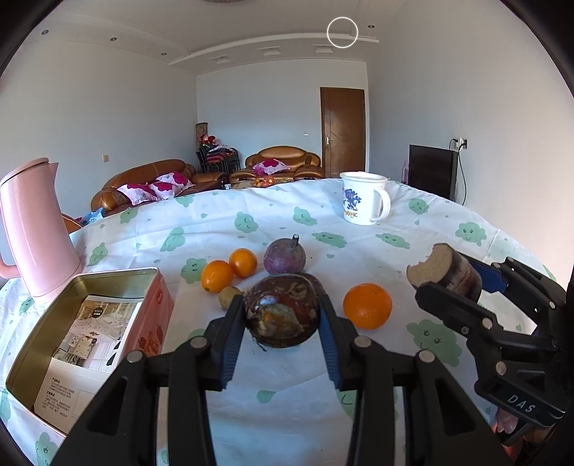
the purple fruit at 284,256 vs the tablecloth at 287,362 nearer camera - the tablecloth
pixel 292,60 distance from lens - 3.23m
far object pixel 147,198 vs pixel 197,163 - pixel 197,163
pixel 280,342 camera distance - 0.10m
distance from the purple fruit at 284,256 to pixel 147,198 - 2.38m
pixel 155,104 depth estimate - 2.65m
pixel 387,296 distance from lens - 0.18m
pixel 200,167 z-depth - 4.05m
